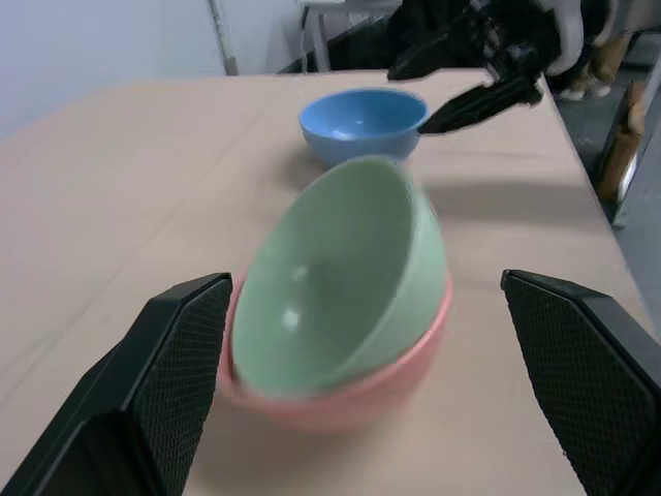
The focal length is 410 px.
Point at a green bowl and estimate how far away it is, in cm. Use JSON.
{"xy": [343, 291], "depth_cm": 24.0}
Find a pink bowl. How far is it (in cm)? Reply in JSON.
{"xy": [349, 407], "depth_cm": 16.3}
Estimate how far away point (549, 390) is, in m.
0.081
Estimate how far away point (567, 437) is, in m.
0.075
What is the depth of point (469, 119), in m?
0.292
